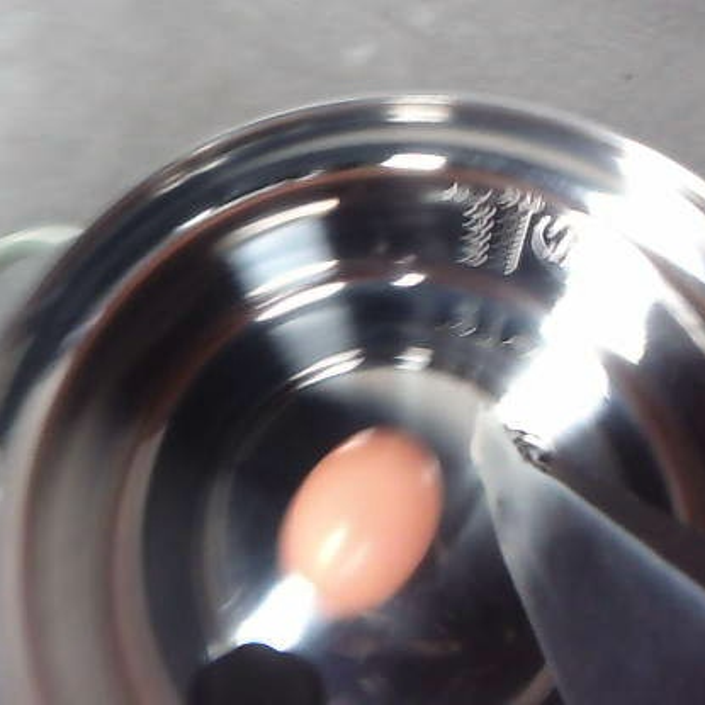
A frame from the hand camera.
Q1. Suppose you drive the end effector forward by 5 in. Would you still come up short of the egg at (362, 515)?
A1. No.

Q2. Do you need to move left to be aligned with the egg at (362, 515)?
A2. No.

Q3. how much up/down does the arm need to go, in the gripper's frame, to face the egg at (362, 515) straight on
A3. Down 2.9 in.

